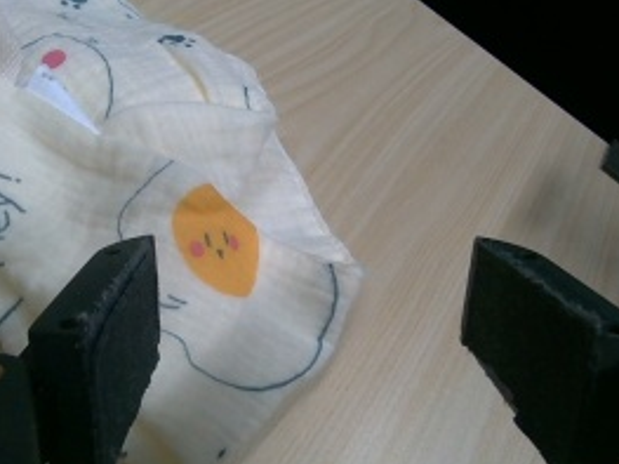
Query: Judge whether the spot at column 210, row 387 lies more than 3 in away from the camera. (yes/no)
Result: Yes.
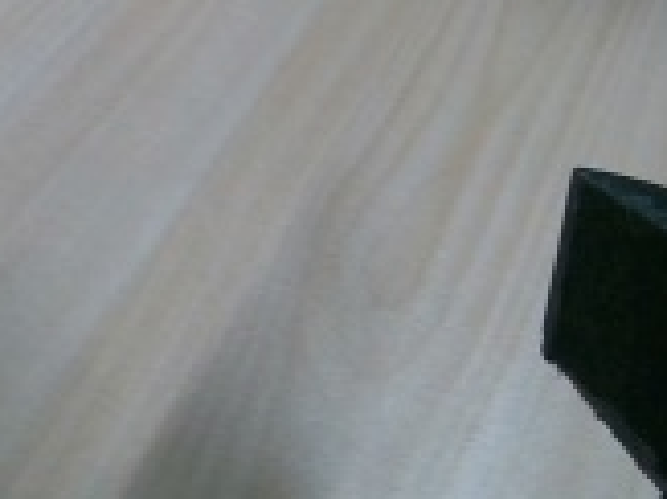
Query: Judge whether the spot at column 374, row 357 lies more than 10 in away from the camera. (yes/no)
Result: No.
